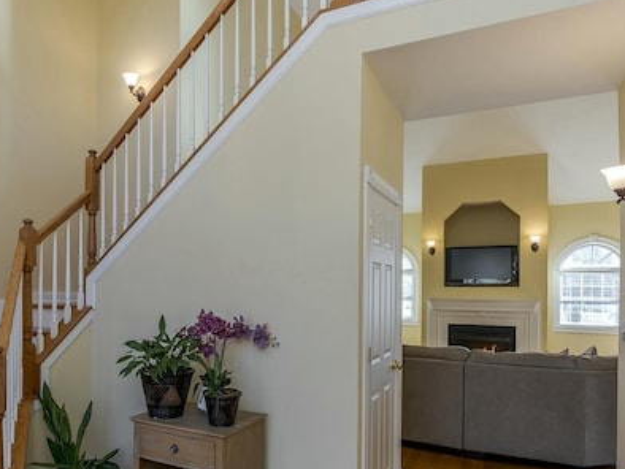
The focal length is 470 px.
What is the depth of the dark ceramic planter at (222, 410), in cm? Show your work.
Edge pixels: (224, 389), (224, 427)
Real span ~ 19.9 cm
Span in the image = 427 - 389 = 38 px
Depth = focal length * real span / span in the image = 470 * 19.9 / 38 = 246.1 cm
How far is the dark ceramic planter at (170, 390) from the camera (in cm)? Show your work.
Edge pixels: (140, 379), (192, 379)
Real span ~ 28.8 cm
Span in the image = 192 - 140 = 52 px
Depth = focal length * real span / span in the image = 470 * 28.8 / 52 = 260.3 cm
